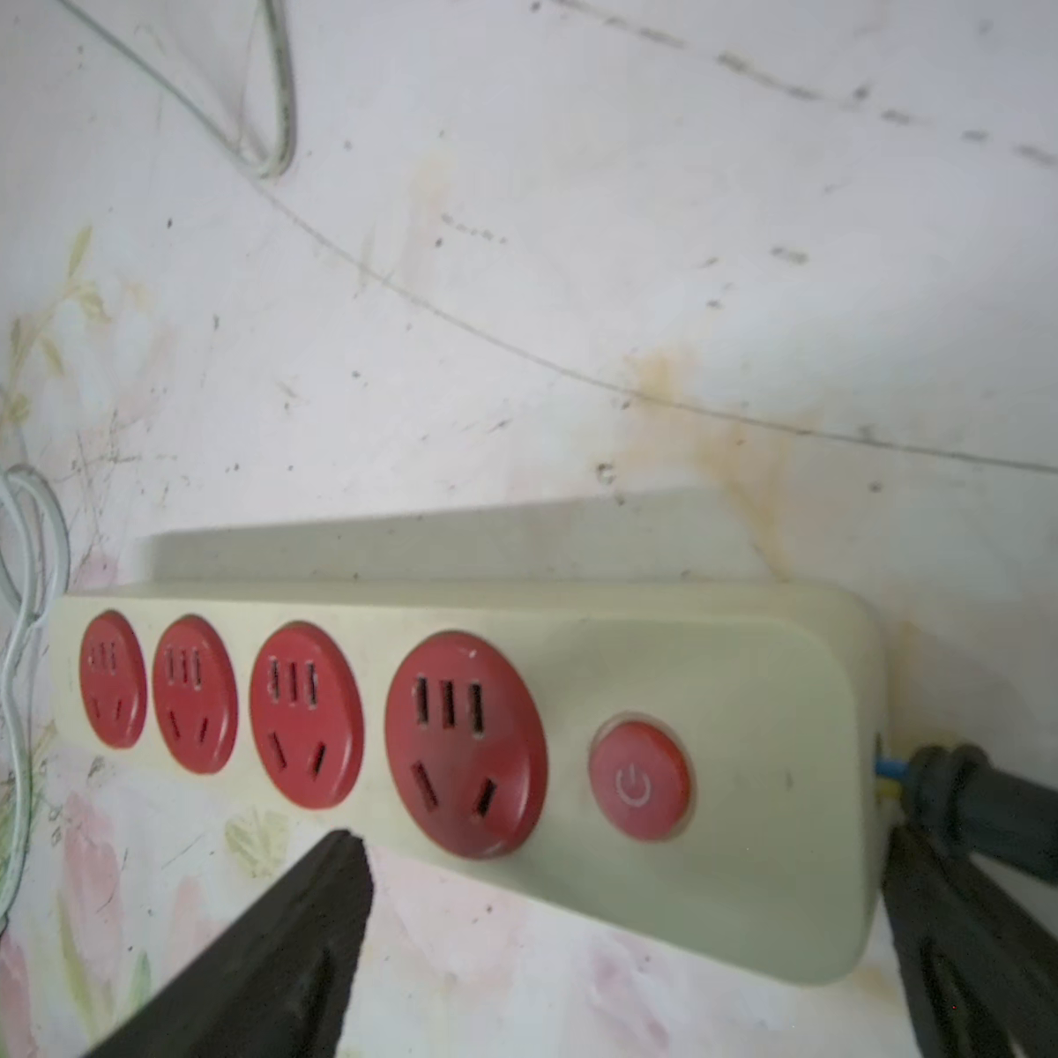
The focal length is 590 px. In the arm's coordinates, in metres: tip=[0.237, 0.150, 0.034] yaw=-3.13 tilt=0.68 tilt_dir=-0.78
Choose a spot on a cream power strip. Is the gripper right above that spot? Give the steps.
Cream power strip: pixel (612, 747)
Spot straight below the gripper: (621, 854)
Offset right in the picture ≈ 0.002 m
Offset up in the picture ≈ 0.019 m
Picture right, in the arm's axes = (cos(yaw), sin(yaw)) = (cos(-3.13), sin(-3.13)) = (-1.000, -0.012)
Picture up, in the arm's axes = (-sin(yaw), cos(yaw)) = (0.012, -1.000)
Move = offset right × picture right + offset up × picture up = 0.002 × (-1.000, -0.012) + 0.019 × (0.012, -1.000) = (-0.002, -0.019) m
Target = tip + move = (0.237, 0.150) + (-0.002, -0.019) = (0.235, 0.131) m
Distance to move = √((-0.002)² + (-0.019)²) = 0.019 m
Lined up (within 0.02 m)? 0.019 < 0.02, so yes
